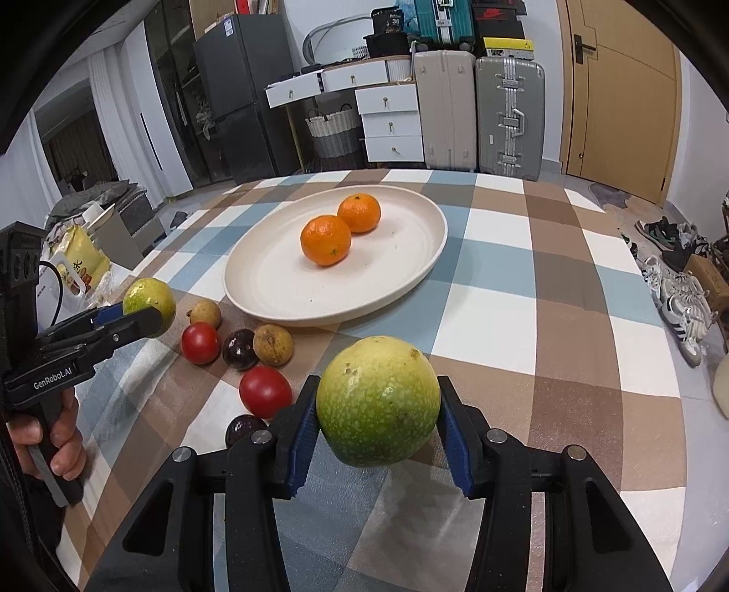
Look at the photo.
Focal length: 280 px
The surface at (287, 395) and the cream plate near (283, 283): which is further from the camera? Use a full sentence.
Between the surface at (287, 395) and the cream plate near (283, 283), the object deeper in the scene is the cream plate near (283, 283).
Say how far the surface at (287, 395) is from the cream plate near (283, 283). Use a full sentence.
A string stretched from the surface at (287, 395) to the cream plate near (283, 283) would measure 11.6cm.
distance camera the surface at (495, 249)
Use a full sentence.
The scene depth at the surface at (495, 249) is 22.5cm.
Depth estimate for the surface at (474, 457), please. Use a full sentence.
The surface at (474, 457) is at a depth of 6.8cm.
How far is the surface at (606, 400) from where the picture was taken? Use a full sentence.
The image puts the surface at (606, 400) at a depth of 12.0cm.
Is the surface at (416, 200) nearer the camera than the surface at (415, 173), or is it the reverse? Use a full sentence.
Between the surface at (416, 200) and the surface at (415, 173), the lens is nearest to the surface at (416, 200).
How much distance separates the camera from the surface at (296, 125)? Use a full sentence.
The distance between the camera and the surface at (296, 125) comes out to 156.0cm.
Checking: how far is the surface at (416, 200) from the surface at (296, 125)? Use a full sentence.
The distance of the surface at (416, 200) from the surface at (296, 125) is about 188.3cm.
